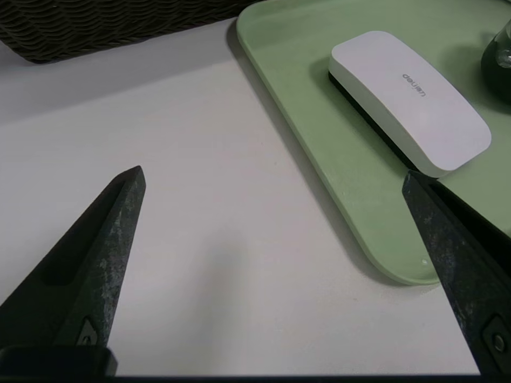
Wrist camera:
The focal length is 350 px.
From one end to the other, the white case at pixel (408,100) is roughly 128mm.
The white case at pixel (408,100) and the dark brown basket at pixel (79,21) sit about 242mm from each other.
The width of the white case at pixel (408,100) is 62mm.
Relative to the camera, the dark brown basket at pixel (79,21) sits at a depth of 249mm.
